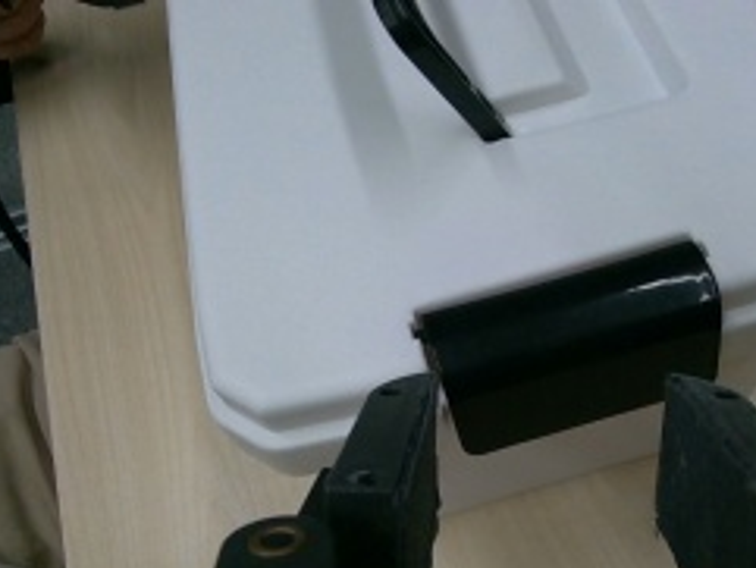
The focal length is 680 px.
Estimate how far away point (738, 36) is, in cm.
19.0
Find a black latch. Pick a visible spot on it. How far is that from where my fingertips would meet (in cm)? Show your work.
Where the fingertips would meet: pixel (536, 416), depth ≈ 11.2 cm
Black latch: pixel (553, 353), depth ≈ 15.6 cm
Ahead = object depth - fingertip depth = 15.6 - 11.2 = 4.4 cm
Right of the fingertips ≈ 0.7 cm
Down from the fingertips ≈ -1.2 cm
Distance = √(ahead² + right² + down²) = √(4.4² + 0.7² + (-1.2)²) = 4.6 cm
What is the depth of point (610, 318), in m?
0.156
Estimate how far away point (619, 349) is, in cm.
15.7
